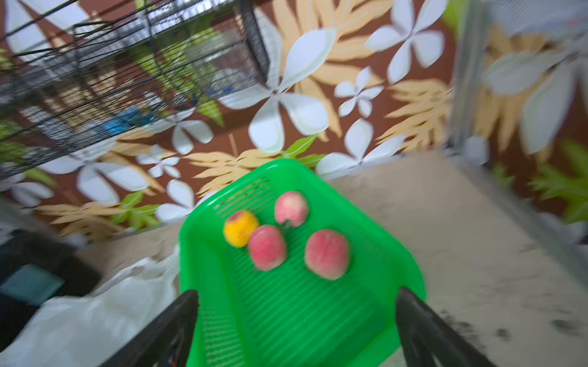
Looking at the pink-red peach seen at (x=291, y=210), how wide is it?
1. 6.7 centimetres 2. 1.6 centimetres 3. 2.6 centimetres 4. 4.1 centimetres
1
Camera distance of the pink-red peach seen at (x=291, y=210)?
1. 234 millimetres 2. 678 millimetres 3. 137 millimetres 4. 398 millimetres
4
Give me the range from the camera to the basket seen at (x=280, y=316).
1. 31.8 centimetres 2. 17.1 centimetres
1
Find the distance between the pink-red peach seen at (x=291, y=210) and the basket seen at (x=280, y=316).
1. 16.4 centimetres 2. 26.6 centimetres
1
